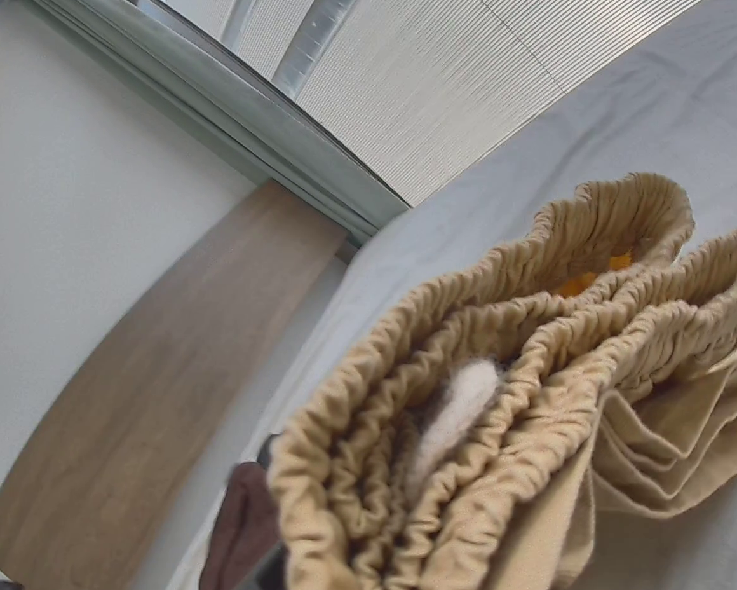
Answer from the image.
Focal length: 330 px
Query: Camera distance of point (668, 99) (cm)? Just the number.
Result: 29.5
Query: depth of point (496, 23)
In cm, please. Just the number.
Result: 69.9
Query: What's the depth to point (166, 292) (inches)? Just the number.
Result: 35.0
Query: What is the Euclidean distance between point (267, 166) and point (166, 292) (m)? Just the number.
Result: 0.593
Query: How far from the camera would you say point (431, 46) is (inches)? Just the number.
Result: 32.0
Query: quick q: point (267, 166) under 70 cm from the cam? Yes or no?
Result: no
